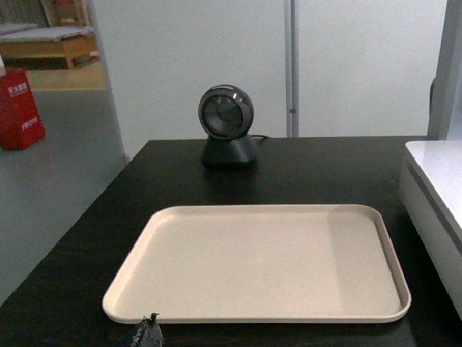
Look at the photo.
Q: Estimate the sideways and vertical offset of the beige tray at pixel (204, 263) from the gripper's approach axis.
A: left: 10.7 cm, down: 21.5 cm
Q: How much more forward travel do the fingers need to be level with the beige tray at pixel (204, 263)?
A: 32.6 cm
